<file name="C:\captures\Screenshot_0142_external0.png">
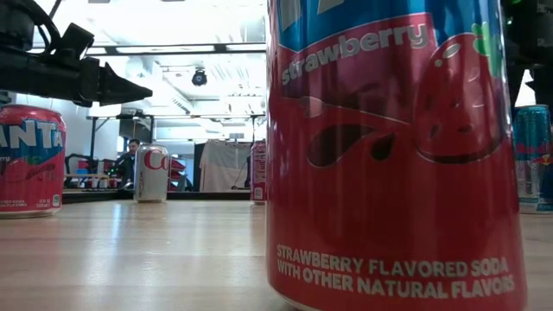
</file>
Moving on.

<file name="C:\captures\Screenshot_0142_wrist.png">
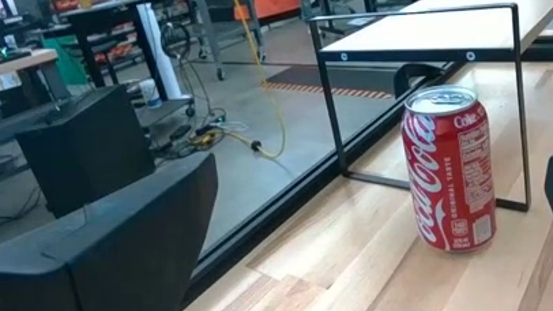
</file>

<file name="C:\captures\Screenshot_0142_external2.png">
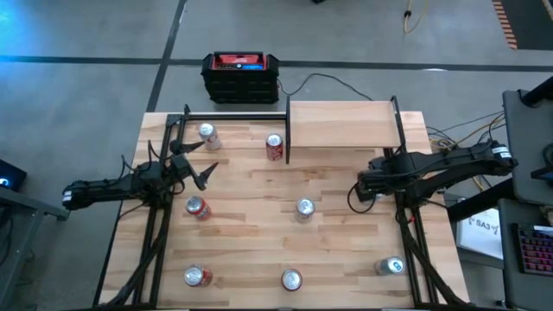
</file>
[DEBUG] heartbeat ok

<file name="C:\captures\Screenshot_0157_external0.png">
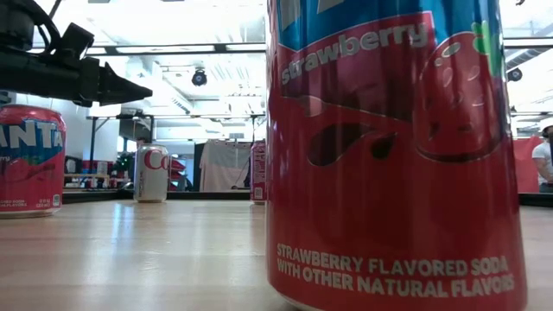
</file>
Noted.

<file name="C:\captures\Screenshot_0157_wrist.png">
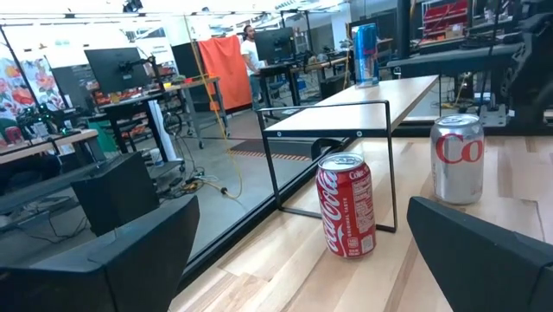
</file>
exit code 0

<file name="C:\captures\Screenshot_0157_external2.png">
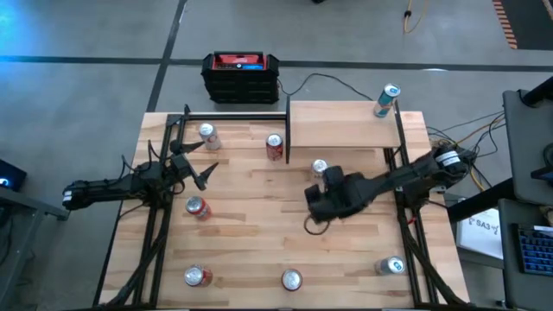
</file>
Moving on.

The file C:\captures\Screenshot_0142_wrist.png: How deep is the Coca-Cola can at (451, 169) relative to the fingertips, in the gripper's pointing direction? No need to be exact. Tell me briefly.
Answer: Roughly 183 millimetres ahead of the tips.
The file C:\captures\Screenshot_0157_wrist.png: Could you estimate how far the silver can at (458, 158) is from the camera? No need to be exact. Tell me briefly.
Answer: Roughly 378 millimetres from the viewpoint.
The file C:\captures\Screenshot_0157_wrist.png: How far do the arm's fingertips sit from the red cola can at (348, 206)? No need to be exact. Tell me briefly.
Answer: roughly 220 millimetres
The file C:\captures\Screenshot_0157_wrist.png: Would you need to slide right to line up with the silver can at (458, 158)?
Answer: yes
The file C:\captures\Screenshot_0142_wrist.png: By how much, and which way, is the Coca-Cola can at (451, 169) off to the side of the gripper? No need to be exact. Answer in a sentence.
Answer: My estimate is 67 millimetres right.
